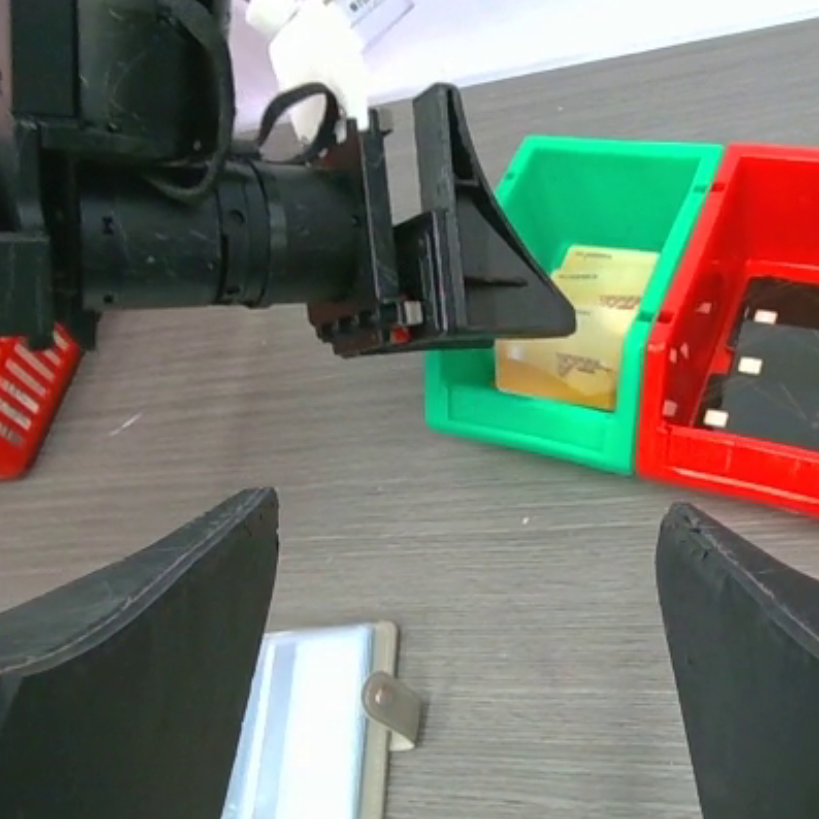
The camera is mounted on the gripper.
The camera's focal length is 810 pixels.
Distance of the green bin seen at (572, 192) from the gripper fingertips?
380mm.

